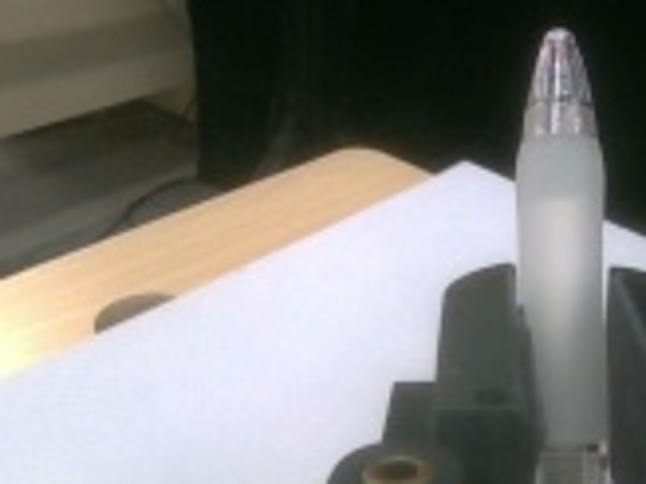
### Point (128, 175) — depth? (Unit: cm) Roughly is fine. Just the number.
199

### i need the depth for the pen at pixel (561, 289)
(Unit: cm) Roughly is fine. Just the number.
9

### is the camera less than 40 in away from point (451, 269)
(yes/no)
Yes.

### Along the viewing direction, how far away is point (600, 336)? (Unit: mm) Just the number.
89

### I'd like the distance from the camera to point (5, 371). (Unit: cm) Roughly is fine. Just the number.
44

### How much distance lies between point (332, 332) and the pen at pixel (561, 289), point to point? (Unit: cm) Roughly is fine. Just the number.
34

